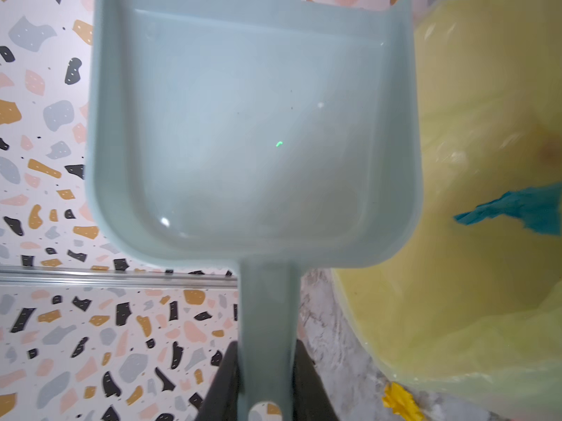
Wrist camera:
> Need the closer of pixel (28,264) and the yellow scrap near (401,401) to the camera. Tell me briefly.
The yellow scrap near (401,401) is closer.
> From where this photo was taken, how far away is pixel (204,57)? Round it. Tell me briefly.
Estimated at 4 inches.
> So how far away from us is pixel (426,368) in this picture? Round it. Tell me briefly.
The depth is 6 inches.
> Who is nearer to the camera, pixel (269,120) or pixel (31,392)? Tell me briefly.
Pixel (269,120) is nearer the lens.
> Could you estimate how far pixel (468,91) is from the camera? Round it. Tell me briefly.
About 9 inches.
> Report the depth value at pixel (85,322). Round it. Tell me briefly.
I'd say 20 inches.
